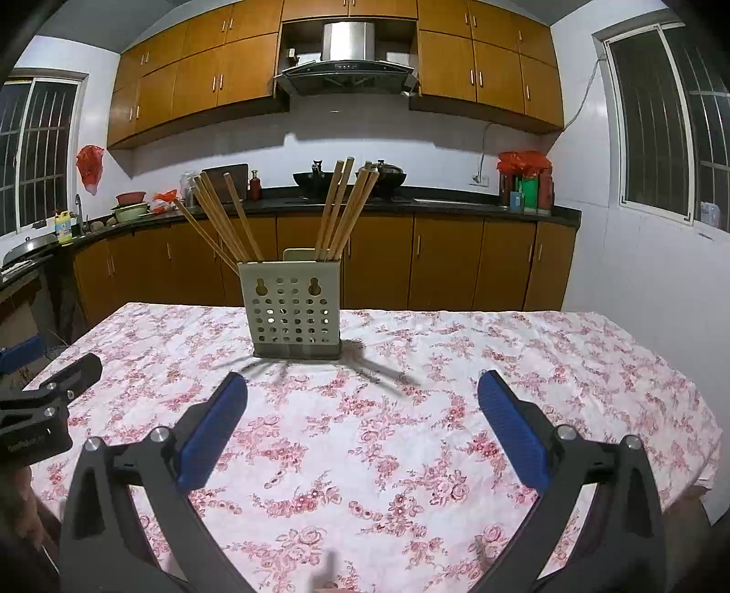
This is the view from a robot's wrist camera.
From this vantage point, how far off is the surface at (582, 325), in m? Approximately 0.489 m
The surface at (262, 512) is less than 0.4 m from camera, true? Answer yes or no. Yes
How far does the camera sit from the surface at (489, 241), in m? Approximately 1.513 m
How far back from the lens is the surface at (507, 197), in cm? Approximately 180.5 cm
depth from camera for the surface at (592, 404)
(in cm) Approximately 26.4 cm
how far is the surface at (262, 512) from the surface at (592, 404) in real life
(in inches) Approximately 16.0 in
